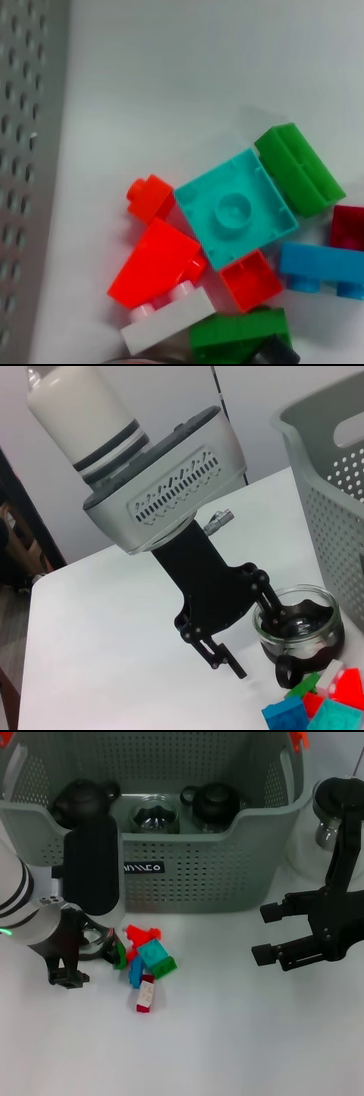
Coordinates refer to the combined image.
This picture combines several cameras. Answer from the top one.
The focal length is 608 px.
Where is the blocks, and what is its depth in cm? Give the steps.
Location: (250, 230)
Endpoints: (194, 233), (276, 187)
Apparent span = sqrt((276 - 194)^2 + (233 - 187)^2) = 94 px
True span ≈ 3.1 cm
Distance from the camera = focal length * true span / apparent span = 608 * 3.1 / 94 = 20.1 cm
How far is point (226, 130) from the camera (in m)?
0.220
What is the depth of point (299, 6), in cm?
22.2
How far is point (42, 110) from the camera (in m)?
0.200
